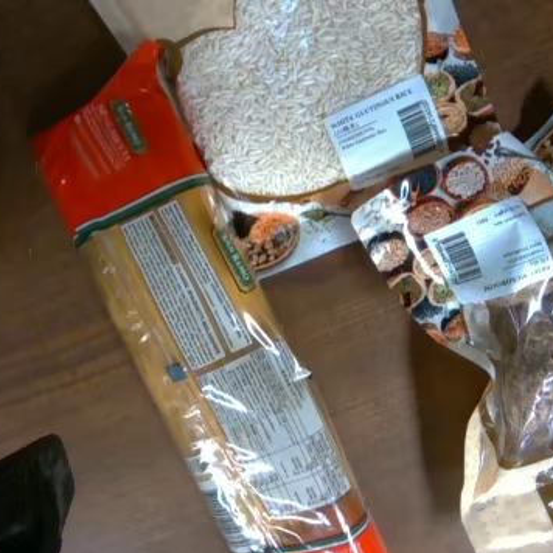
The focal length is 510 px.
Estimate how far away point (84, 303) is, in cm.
28.1
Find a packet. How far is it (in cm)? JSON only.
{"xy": [229, 386], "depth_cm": 23.6}
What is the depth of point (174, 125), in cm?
22.0
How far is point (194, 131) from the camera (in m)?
0.23
